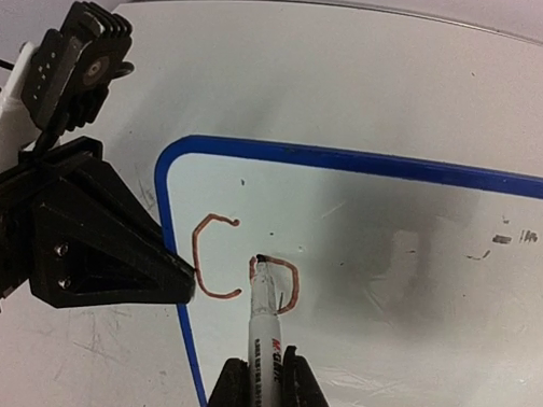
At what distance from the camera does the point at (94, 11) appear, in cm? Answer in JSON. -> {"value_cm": 12.3}
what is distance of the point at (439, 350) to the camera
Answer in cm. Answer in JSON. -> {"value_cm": 13.4}
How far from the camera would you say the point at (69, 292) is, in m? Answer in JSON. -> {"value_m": 0.164}
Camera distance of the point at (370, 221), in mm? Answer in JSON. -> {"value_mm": 119}
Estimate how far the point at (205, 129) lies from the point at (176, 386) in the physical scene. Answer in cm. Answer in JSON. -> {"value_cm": 27.2}
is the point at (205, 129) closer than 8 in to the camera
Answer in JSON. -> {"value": false}
